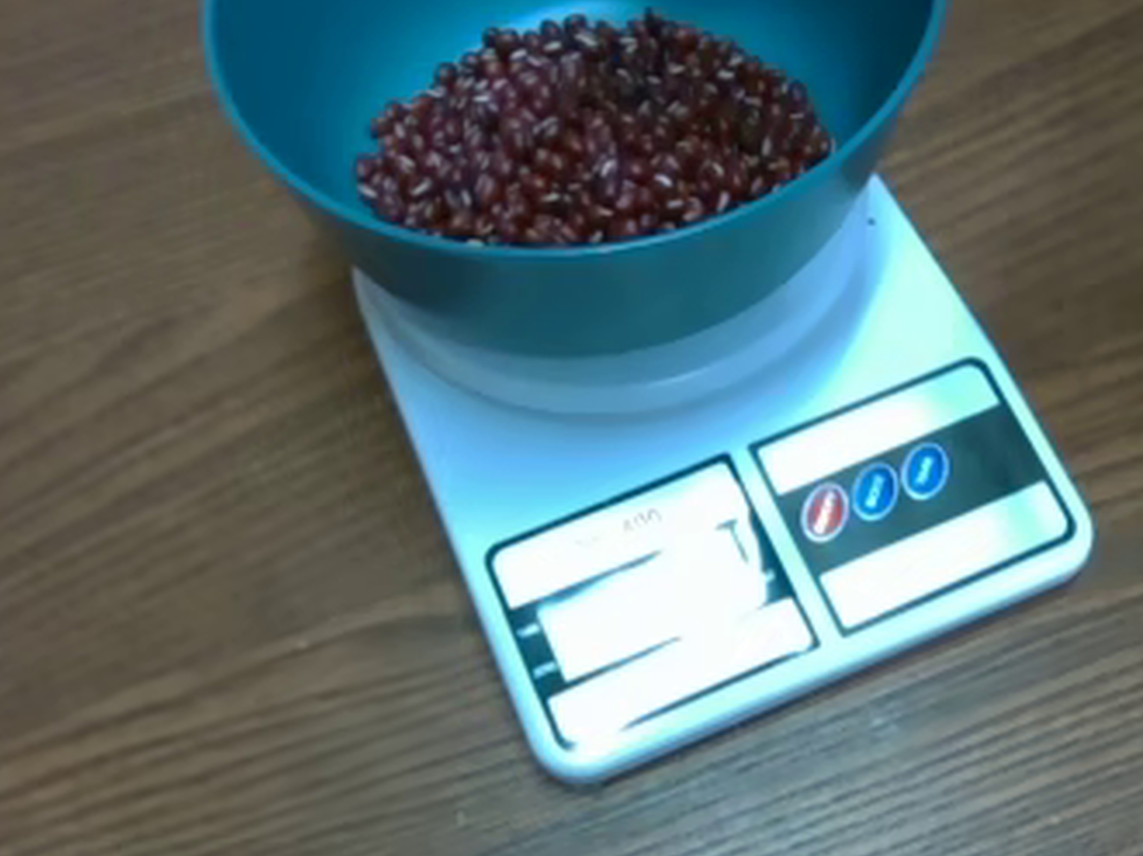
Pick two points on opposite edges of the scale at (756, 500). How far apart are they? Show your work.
Real span ≈ 15.0 cm
Opposite edges: (452, 540), (973, 323)
Span in the image = √((973 − 452)² + (540 − 323)²) = 564 px
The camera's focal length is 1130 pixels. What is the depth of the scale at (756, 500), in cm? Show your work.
Depth = focal length × real span / span in the image = 1130 × 15.0 / 564 = 30.1 cm
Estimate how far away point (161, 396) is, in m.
0.33
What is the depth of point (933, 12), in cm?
24.0
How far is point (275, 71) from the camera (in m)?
0.27
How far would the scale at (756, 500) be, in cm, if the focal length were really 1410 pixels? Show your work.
Depth = focal length × real span / span in the image = 1410 × 15.0 / 564 = 37.5 cm
